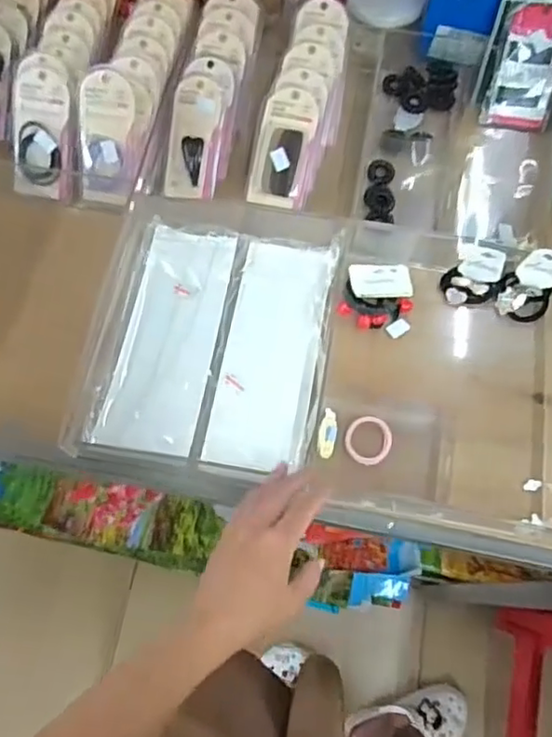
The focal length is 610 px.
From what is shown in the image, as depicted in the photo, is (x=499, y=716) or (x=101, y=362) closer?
(x=101, y=362)

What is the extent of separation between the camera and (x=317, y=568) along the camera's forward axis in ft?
1.585

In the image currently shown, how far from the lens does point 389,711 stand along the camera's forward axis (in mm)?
1140

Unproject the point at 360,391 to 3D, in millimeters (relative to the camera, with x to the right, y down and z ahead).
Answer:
(89, 24, 645)

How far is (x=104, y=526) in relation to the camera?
109.5 cm

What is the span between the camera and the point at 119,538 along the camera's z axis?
3.576 ft

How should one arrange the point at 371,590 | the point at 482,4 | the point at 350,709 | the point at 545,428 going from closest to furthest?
the point at 545,428, the point at 482,4, the point at 371,590, the point at 350,709

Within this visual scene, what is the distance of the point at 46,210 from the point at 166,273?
0.172 metres

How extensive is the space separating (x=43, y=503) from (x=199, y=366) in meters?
0.621

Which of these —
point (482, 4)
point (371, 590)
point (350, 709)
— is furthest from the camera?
point (350, 709)

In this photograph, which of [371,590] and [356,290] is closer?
[356,290]

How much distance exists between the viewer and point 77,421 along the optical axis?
1.998ft

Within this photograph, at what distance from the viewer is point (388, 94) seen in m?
0.775

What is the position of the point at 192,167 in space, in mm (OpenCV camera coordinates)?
(-98, -236, 709)

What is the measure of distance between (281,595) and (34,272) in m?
0.477

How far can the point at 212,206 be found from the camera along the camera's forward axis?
70.7 centimetres

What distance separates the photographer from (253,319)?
66.7 centimetres

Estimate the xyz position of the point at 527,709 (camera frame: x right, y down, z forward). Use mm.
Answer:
(430, 583, 1060)

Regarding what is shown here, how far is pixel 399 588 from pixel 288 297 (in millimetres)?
635

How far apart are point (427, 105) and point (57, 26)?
463mm

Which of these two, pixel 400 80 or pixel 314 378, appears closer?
pixel 314 378

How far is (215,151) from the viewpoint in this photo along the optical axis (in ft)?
2.322

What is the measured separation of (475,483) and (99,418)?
15.01 inches
